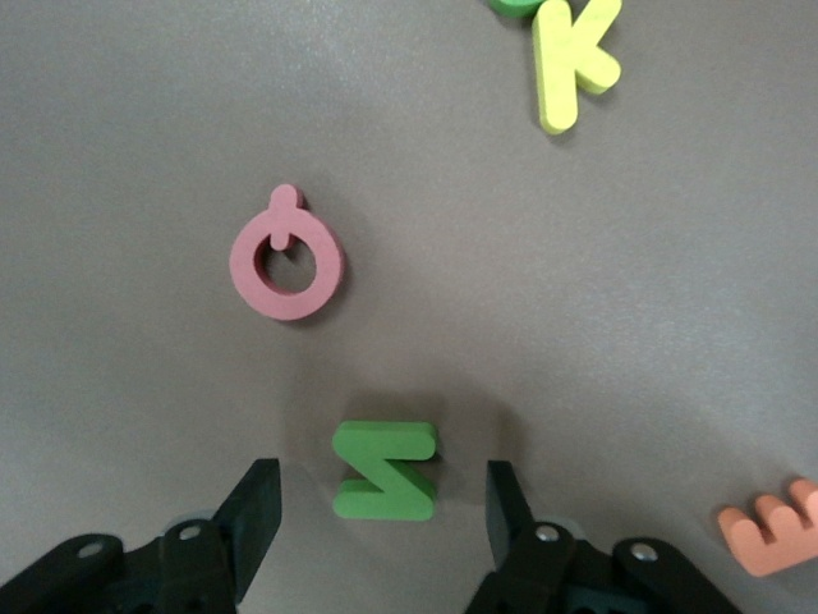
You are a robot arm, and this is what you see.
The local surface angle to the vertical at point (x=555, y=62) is 86 degrees.
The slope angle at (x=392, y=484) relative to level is 3 degrees.
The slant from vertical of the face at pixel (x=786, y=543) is 89 degrees.
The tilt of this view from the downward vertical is 9 degrees.
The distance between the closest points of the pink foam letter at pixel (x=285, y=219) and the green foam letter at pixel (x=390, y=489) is 3 cm.
